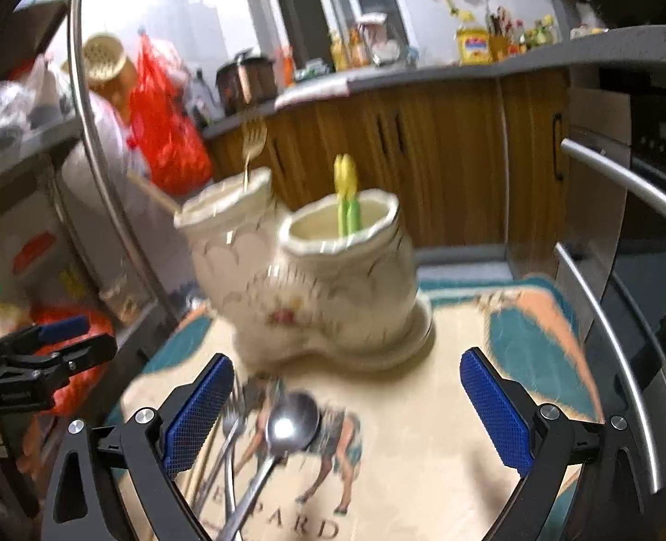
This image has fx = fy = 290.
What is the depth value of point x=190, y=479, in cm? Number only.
15.7
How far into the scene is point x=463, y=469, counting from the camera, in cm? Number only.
12.8
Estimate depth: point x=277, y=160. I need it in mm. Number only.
1043
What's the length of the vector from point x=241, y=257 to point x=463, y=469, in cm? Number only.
19.5
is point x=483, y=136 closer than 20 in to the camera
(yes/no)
no
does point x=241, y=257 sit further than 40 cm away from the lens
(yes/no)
no
